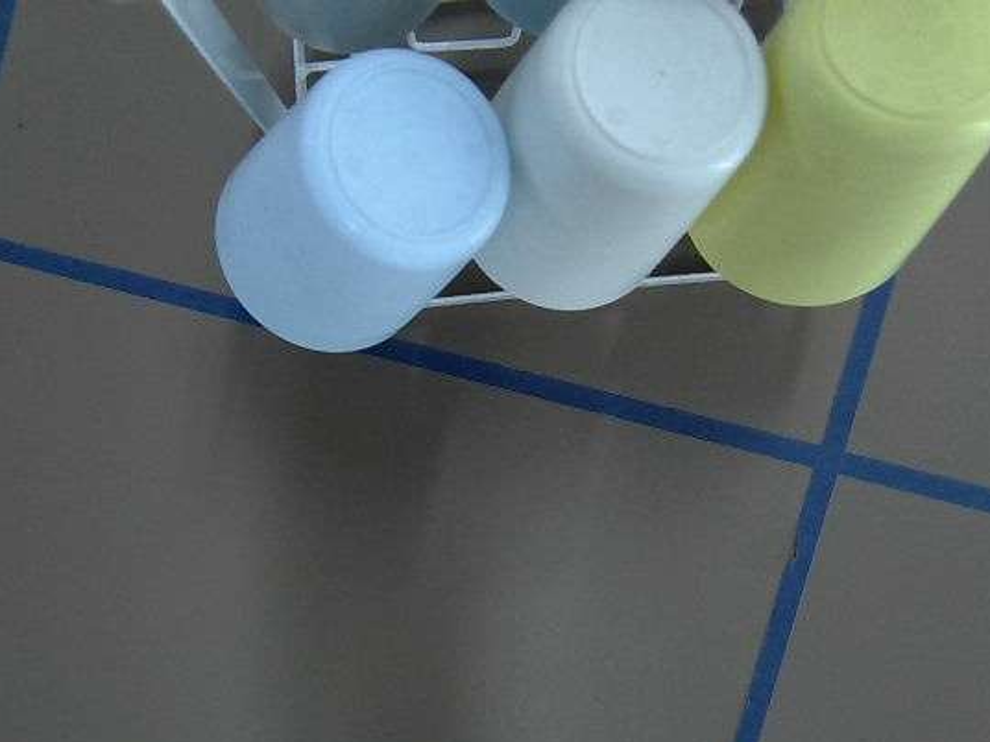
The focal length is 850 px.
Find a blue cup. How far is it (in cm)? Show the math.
Location: (366, 194)
Edges: (280, 118), (446, 283)
Size in pixels = √((446 - 280)² + (283 - 118)²) = 234 px
True size ≈ 6.0 cm
Distance from the camera = focal length · true size / size in pixels = 850 · 6.0 / 234 = 21.8 cm
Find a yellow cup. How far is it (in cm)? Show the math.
Location: (856, 146)
Edges: (769, 105), (965, 182)
Size in pixels = √((965 - 769)² + (182 - 105)²) = 211 px
True size ≈ 5.4 cm
Distance from the camera = focal length · true size / size in pixels = 850 · 5.4 / 211 = 21.8 cm
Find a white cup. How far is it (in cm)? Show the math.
Location: (625, 146)
Edges: (514, 70), (701, 212)
Size in pixels = √((701 - 514)² + (212 - 70)²) = 235 px
True size ≈ 6.0 cm
Distance from the camera = focal length · true size / size in pixels = 850 · 6.0 / 235 = 21.7 cm
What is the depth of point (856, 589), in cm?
35.5
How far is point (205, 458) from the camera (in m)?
0.384
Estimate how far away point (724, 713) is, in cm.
36.3
